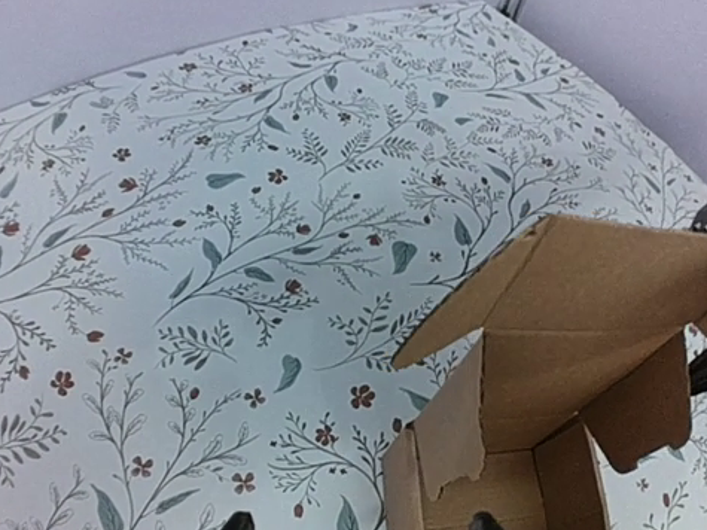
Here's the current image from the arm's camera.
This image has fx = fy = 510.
(1) Check which of the point at column 30, row 149 and the point at column 697, row 164 is farther from the camera.
Solution: point at column 697, row 164
(2) The point at column 185, row 258 is how far from the camera? [centimeters] Digits only.
Solution: 35.9
(3) If I'm looking through this camera, how far away is the point at column 70, row 212? [centimeters] Digits only.
Solution: 36.7
(4) At what distance from the camera does the point at column 407, row 247 appear? [centimeters] Digits only.
Solution: 39.7
(5) I'm checking: the point at column 430, row 88 further than 100 cm from the camera? True or false?
Solution: false
(6) Could you work out the distance between the point at column 70, row 212 and the point at column 185, row 258? [centimeters] Digits only.
Solution: 11.2
